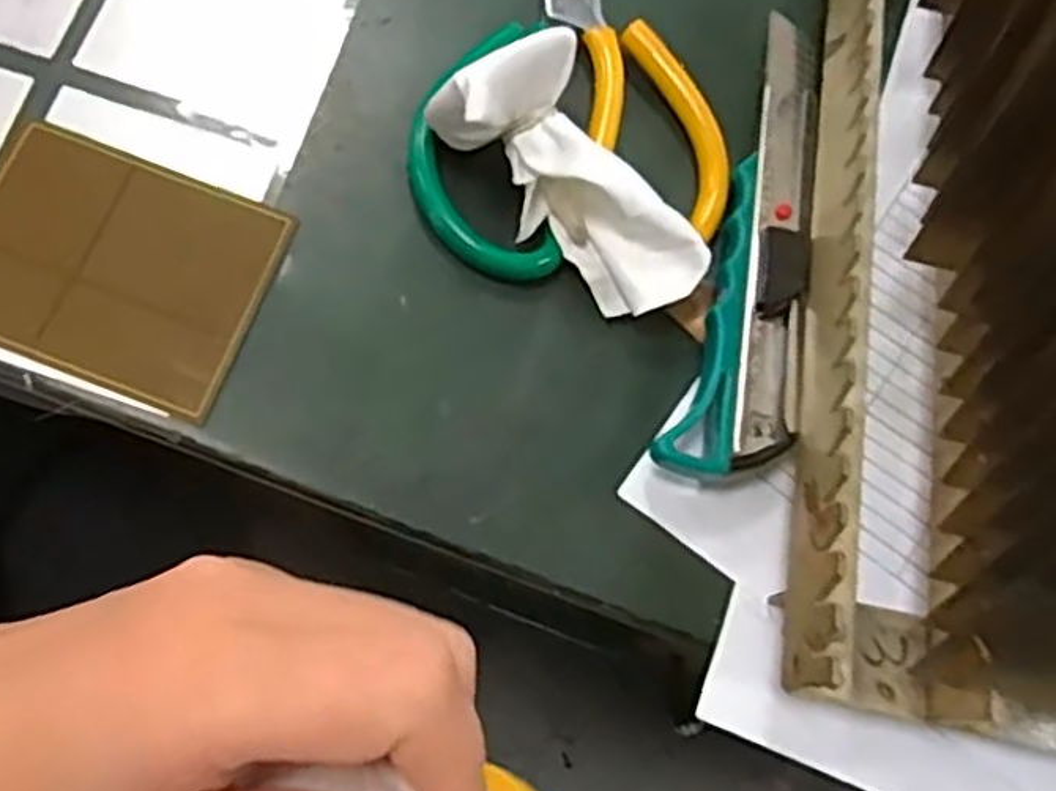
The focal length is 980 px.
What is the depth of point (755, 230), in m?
0.323
